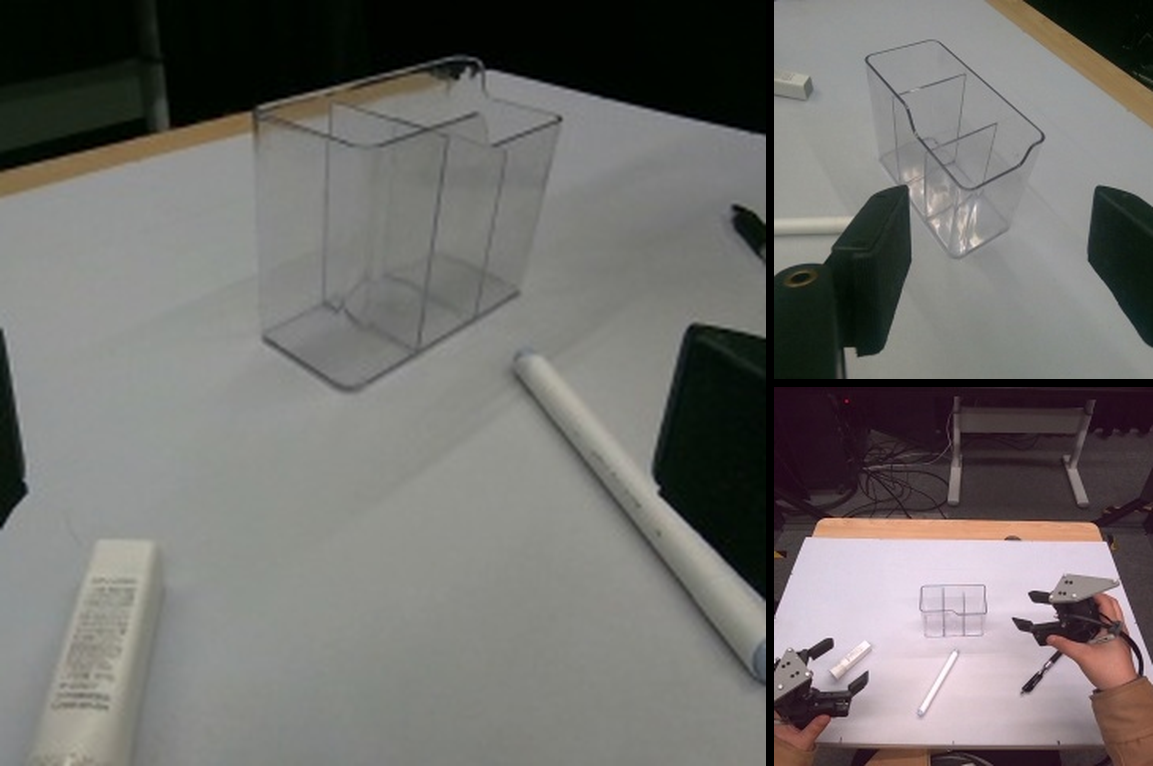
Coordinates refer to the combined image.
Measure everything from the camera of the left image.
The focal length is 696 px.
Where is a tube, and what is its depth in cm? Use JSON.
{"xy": [100, 649], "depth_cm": 17.3}
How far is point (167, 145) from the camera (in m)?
0.591
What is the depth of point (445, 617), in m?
0.203
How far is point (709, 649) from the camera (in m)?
0.193
